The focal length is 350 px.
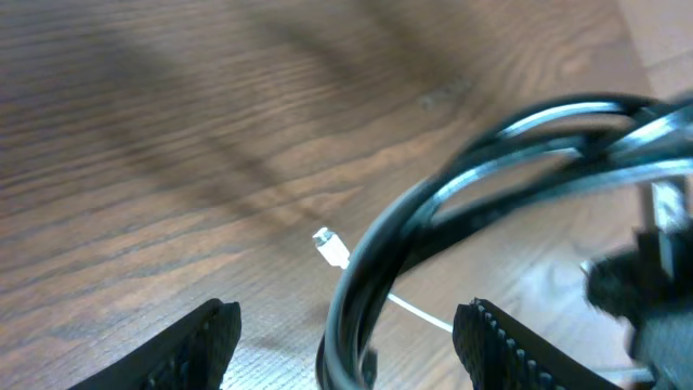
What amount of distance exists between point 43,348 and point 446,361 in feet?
0.911

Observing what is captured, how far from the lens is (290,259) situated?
0.812 feet

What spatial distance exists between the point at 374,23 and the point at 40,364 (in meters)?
0.334

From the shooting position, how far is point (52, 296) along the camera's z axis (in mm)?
181

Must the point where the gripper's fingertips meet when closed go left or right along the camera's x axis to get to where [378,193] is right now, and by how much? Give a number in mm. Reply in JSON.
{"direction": "right", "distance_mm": 25}

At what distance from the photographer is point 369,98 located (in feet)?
1.000

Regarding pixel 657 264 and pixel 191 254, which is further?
pixel 191 254

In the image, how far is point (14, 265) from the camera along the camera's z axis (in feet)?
0.577

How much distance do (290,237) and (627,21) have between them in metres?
0.719

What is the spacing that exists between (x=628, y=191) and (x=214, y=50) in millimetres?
586

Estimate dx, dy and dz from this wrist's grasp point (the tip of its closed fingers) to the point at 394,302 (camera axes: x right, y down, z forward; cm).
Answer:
(3.8, 5.3, 18.9)

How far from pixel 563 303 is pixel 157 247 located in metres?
0.415

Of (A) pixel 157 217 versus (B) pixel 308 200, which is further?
(B) pixel 308 200

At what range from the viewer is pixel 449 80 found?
1.180ft

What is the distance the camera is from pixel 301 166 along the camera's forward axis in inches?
10.36

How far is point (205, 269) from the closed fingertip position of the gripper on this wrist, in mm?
153

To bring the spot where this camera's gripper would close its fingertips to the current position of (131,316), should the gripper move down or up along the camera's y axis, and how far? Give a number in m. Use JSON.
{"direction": "down", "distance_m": 0.035}

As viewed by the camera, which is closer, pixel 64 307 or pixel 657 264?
pixel 657 264

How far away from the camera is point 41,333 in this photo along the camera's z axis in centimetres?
17.7

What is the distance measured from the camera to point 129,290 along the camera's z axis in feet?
0.649

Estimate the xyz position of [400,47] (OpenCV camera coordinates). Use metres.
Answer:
(0.048, -0.140, 0.332)

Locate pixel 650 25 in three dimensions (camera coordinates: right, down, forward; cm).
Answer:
(50.9, -28.7, 58.9)

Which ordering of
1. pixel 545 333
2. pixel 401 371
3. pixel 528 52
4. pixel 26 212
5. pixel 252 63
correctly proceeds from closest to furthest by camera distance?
pixel 26 212 < pixel 252 63 < pixel 401 371 < pixel 545 333 < pixel 528 52

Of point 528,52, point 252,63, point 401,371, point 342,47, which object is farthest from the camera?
point 528,52

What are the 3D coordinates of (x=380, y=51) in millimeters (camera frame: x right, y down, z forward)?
(29, -131, 320)

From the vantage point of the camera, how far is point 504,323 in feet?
0.255

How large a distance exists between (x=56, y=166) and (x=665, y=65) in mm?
837
